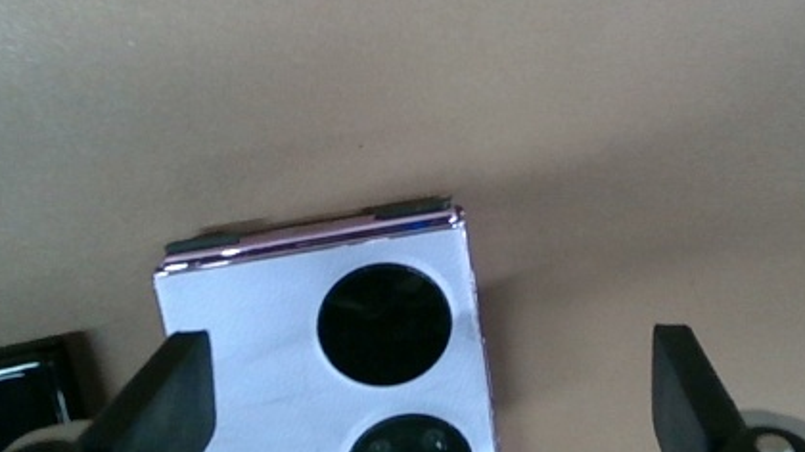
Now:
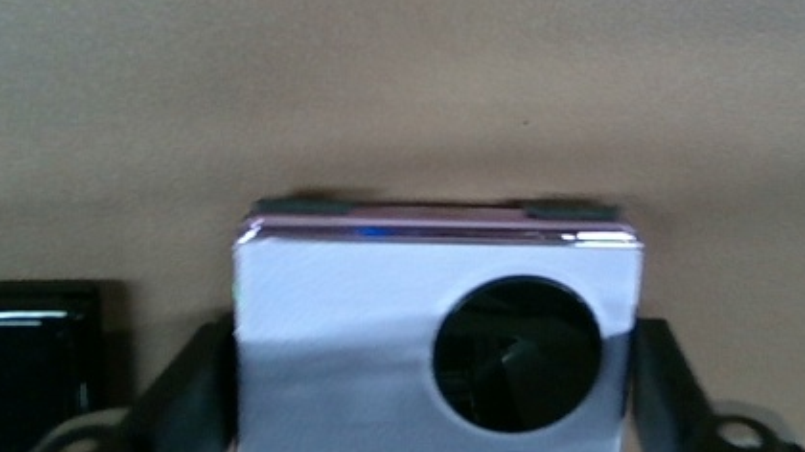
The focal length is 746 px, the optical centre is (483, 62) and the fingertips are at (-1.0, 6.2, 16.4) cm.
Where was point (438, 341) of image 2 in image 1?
[321, 326]
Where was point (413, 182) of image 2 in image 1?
[288, 208]
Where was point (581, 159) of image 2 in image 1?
[415, 167]
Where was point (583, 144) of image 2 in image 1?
[413, 155]
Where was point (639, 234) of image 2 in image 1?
[467, 215]
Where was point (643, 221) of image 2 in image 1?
[476, 204]
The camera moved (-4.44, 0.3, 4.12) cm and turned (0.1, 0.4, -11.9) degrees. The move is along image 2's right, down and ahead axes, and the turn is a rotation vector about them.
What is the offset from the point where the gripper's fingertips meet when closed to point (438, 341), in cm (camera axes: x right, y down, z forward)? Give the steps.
In image 1: (321, 326)
Lens distortion: small
With the camera's turn undone = (321, 326) rotated by (-0.1, -0.4, 11.9) degrees = (264, 288)
Shift in x = 264 − 438 = -174 px
Pixels from centre = 264 − 483 = -219 px
Depth = (focal length × move right − pixels from centre × move ahead) / shift = (746 × (-4.44) − (-219) × 4.12) / (-174) = (-3312.24 − (-902.28)) / (-174) = -2409.96 / (-174) = 13.9 cm
Right of the camera = (x − centre x) × depth / focal length = (438 − 483) × 13.9 / 746 = -0.8 cm
Down from the camera = (y − centre y) × depth / focal length = (341 − 62) × 13.9 / 746 = 5.2 cm
From the fingertips = (right, down, depth) − fingertips = (-0.8, 5.2, 13.9) − (-1.0, 6.2, 16.4) = (0.2, -1.0, -2.5) cm
Between the fingers? maybe
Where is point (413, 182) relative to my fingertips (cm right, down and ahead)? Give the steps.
In image 1: (288, 208)
Lens distortion: small
With the camera's turn undone = (288, 208) rotated by (-0.1, -0.4, 11.9) degrees = (256, 166)
Shift in x = 256 − 413 = -157 px
Pixels from centre = 256 − 483 = -227 px
Depth = (focal length × move right − pixels from centre × move ahead) / shift = (746 × (-4.44) − (-227) × 4.12) / (-157) = (-3312.24 − (-935.24)) / (-157) = -2377 / (-157) = 15.1 cm
Right of the camera = (x − centre x) × depth / focal length = (413 − 483) × 15.1 / 746 = -1.4 cm
Down from the camera = (y − centre y) × depth / focal length = (182 − 62) × 15.1 / 746 = 2.4 cm
From the fingertips = (right, down, depth) − fingertips = (-1.4, 2.4, 15.1) − (-1.0, 6.2, 16.4) = (-0.4, -3.8, -1.3) cm
Between the fingers? no
